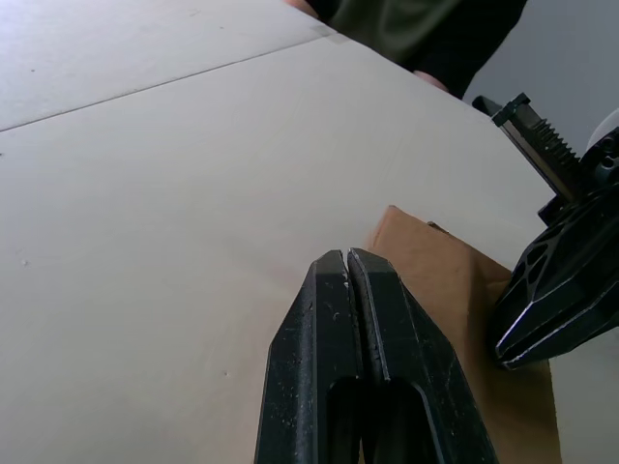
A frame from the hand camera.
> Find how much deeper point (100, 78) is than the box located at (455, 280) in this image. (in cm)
12.5 cm.
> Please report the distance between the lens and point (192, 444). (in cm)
11.6 cm.
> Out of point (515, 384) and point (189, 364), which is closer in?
Point (515, 384).
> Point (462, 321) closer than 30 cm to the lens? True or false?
True.
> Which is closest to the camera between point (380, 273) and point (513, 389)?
Point (380, 273).
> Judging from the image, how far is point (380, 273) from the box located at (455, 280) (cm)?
5.4 cm.
